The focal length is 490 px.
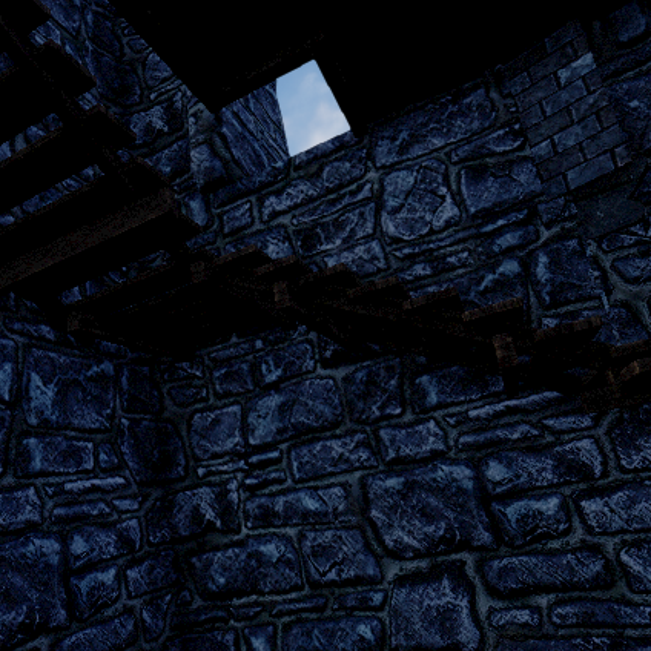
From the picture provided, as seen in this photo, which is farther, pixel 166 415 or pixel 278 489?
pixel 166 415

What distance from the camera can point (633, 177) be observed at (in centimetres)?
441

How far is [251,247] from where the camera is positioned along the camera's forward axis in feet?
12.2

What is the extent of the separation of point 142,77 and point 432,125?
430 centimetres

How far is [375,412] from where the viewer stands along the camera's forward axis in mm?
4831

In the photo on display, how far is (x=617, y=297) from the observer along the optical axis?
171 inches

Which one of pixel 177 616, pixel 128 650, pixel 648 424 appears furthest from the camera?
pixel 177 616

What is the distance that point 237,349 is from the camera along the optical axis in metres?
5.56

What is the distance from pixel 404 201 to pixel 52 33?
4.80 metres

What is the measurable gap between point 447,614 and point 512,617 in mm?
525

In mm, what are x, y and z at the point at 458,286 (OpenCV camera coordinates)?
(1252, -352, 4835)

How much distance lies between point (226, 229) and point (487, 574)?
458cm

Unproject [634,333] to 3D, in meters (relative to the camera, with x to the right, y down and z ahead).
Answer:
(2.53, 0.09, 4.23)

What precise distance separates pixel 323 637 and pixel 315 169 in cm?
490

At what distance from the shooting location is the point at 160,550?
503cm

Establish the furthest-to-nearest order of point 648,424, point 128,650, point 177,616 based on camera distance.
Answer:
point 177,616 → point 128,650 → point 648,424

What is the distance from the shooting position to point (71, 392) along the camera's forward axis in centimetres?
466

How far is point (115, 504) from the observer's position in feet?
15.5

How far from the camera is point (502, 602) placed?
13.3 feet

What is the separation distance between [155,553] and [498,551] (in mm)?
3447

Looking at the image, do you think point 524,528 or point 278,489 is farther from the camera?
point 278,489

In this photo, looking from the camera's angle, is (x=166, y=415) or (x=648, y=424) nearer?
(x=648, y=424)

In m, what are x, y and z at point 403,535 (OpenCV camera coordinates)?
(0.72, 1.96, 4.47)
